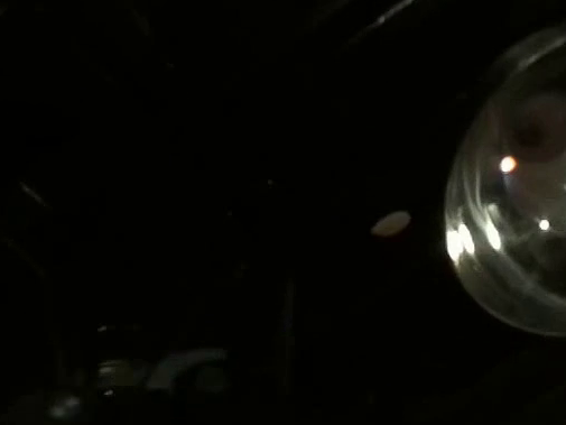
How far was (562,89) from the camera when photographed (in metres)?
0.280

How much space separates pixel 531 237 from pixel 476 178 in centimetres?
4.1

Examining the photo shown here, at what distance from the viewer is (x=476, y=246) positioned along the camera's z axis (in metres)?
0.292

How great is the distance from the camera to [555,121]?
29.0cm

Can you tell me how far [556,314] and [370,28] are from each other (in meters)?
0.134

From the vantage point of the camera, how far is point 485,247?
296mm

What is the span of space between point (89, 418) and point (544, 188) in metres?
0.234

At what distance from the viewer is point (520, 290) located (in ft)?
0.980

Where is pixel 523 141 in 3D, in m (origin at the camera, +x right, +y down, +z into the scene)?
(0.088, -0.026, 0.293)

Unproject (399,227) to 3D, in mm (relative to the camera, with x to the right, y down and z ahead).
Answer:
(56, 7, 385)

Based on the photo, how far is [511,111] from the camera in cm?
28.0

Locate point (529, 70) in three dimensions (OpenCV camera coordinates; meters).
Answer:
(0.080, -0.046, 0.262)

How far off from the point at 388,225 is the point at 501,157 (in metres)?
0.098

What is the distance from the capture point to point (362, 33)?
0.331 meters

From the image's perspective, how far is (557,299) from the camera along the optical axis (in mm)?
303

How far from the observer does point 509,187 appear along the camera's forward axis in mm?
301
